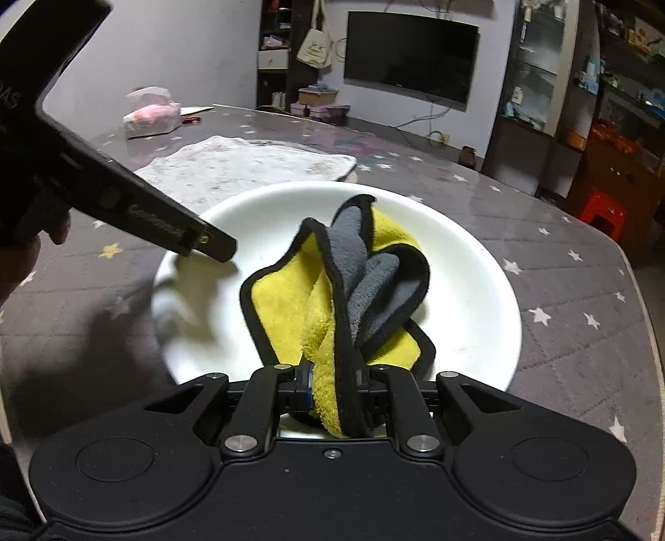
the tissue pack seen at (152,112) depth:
52 cm
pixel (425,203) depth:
36 cm
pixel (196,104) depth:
206 cm
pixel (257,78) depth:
237 cm
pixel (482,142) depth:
188 cm
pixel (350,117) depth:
243 cm
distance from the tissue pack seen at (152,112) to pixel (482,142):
208 cm
